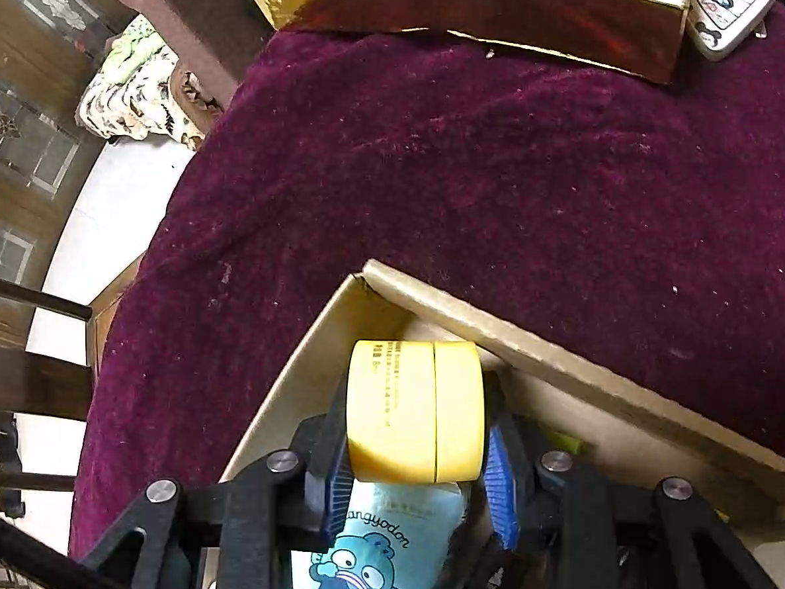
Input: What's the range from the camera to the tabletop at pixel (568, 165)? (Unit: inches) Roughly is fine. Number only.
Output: 5
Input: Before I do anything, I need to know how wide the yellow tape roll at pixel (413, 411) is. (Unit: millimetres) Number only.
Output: 32
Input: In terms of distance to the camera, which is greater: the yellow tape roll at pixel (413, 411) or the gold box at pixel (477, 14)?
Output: gold box
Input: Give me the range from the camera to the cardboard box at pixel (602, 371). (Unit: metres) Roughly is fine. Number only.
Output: 0.08
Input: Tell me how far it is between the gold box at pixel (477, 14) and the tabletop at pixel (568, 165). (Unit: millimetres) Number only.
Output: 81
